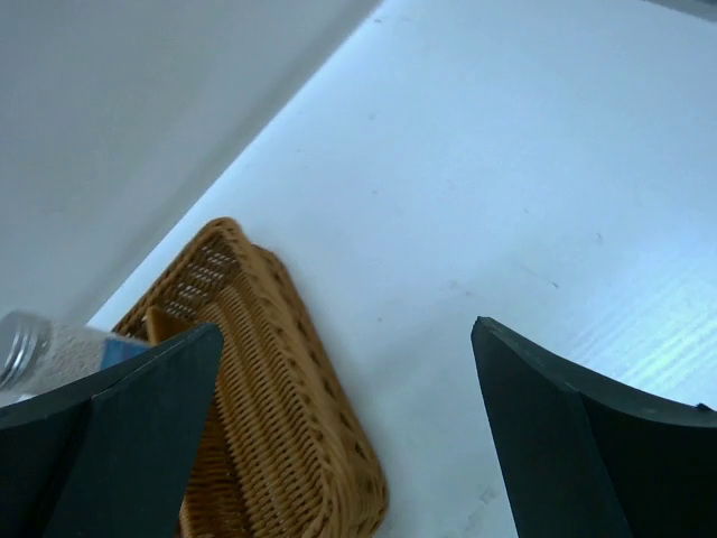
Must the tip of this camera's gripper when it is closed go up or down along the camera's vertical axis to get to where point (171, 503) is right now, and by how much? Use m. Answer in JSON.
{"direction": "down", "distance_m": 0.038}

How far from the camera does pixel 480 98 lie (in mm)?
355

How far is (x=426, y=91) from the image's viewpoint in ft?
1.298

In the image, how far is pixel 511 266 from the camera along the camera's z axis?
284 mm

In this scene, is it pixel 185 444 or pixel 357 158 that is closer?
pixel 185 444

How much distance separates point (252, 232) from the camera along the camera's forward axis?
465 mm

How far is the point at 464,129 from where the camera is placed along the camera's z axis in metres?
0.351

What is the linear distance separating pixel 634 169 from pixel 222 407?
35.3 centimetres

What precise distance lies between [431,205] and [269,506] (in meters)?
0.250

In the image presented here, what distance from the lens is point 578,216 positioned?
0.890ft

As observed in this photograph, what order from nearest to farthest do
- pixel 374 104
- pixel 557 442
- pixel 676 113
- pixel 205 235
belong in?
pixel 557 442 → pixel 676 113 → pixel 205 235 → pixel 374 104

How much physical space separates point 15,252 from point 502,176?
1.951 ft

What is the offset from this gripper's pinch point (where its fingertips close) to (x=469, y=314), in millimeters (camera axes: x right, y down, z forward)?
(76, 8, 138)

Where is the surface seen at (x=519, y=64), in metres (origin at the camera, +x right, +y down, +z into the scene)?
(0.125, -0.165, 0.345)

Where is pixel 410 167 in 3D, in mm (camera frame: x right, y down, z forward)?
(42, -88, 369)

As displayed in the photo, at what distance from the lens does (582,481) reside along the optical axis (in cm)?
7.6

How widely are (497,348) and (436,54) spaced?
1.196 ft

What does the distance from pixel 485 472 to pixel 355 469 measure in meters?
0.073

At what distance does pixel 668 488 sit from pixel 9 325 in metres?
0.401

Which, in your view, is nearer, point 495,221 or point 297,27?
point 495,221

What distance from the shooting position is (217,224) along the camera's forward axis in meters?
0.392

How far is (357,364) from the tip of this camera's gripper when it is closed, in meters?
0.180

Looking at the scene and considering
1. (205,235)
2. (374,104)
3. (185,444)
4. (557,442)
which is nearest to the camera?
(557,442)

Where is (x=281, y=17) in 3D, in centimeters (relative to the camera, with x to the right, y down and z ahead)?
(-8.9, -28.8, 49.2)

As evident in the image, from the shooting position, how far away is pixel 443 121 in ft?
1.209

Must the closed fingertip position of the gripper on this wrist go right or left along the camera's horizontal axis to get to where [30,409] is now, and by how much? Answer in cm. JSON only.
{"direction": "left", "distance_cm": 5.3}

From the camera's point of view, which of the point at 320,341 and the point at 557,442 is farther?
the point at 320,341
